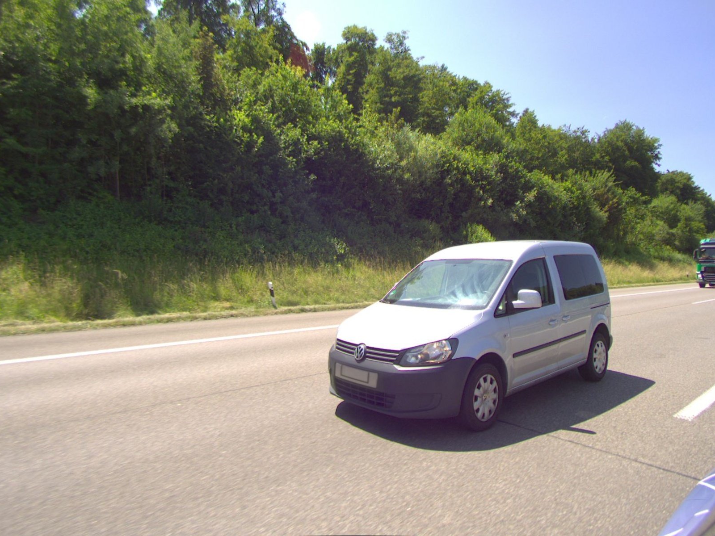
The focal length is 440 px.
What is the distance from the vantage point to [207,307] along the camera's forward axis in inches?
591

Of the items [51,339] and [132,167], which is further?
[132,167]

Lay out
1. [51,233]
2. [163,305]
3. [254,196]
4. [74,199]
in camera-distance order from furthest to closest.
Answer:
[254,196], [74,199], [51,233], [163,305]

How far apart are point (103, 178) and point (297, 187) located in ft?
29.6

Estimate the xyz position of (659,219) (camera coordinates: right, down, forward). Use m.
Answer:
(50.32, -7.75, 73.94)

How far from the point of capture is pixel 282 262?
19.8 m

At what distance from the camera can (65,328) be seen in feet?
33.9

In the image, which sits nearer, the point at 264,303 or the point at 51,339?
the point at 51,339

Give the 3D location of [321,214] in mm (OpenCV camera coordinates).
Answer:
(-1941, -2736, 23454)

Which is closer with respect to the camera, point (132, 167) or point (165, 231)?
point (165, 231)

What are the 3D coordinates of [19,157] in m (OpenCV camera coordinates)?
(-14.39, -4.55, 18.81)

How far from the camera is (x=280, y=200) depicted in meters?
21.7

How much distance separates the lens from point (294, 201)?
23.6 meters

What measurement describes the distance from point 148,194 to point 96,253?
3.71 meters

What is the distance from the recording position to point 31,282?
42.9ft

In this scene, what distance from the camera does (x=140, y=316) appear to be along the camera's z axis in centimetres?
1231

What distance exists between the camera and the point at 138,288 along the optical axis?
14.8 meters

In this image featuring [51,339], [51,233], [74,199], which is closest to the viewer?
[51,339]

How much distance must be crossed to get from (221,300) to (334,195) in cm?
1167

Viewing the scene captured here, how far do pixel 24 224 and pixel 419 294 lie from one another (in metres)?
15.4

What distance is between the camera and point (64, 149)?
672 inches

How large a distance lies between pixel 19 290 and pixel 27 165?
7.16 metres

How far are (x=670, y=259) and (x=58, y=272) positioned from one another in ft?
221
